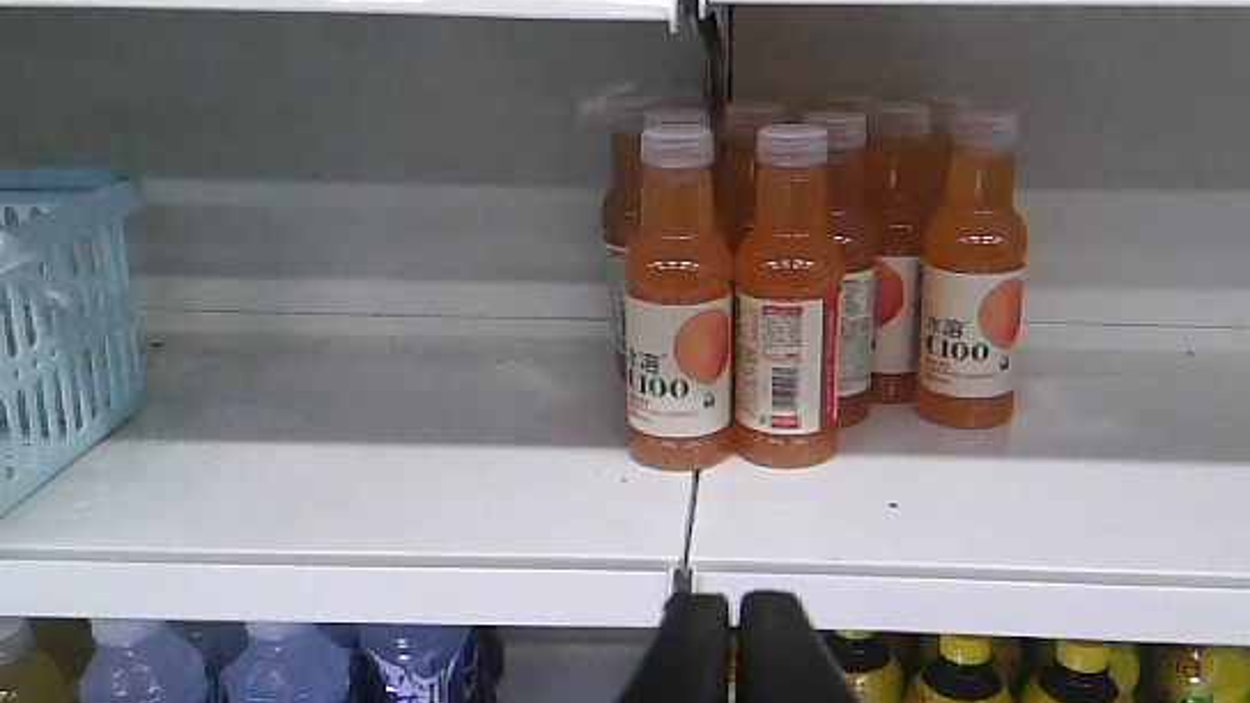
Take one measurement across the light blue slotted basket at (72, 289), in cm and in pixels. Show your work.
Physical size ≈ 18.6 cm
Edge pixels: (72, 171), (72, 460)
Size in pixels = 460 − 171 = 289 px
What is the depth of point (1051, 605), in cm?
56.7
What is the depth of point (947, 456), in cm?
69.1
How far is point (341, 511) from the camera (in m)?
0.623
